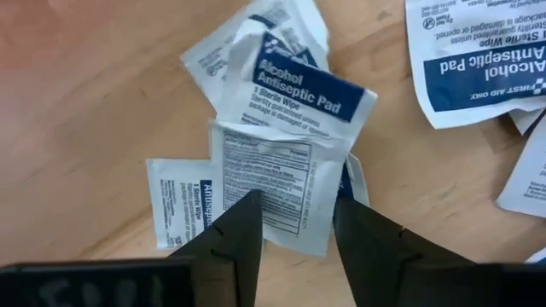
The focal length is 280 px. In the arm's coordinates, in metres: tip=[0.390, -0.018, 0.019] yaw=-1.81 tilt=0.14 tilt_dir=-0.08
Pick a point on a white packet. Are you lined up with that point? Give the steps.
White packet: at (283, 163)
Spot straight below the gripper: (300, 204)
Error right in the picture ~ -0.006 m
Error up in the picture ~ 0.018 m
Picture right, in the arm's axes = (cos(yaw), sin(yaw)) = (cos(-1.81), sin(-1.81)) = (-0.237, -0.972)
Picture up, in the arm's axes = (-sin(yaw), cos(yaw)) = (0.972, -0.237)
Move = error right * picture right + error up * picture up = -0.006 * (-0.237, -0.972) + 0.018 * (0.972, -0.237) = (0.019, 0.002) m
Goal = tip + move = (0.390, -0.018) + (0.019, 0.002) = (0.409, -0.016) m
Length of the move = sqrt(0.019**2 + 0.002**2) = 0.019 m
Lined up (within 0.02 m)? 0.019 < 0.02, so yes
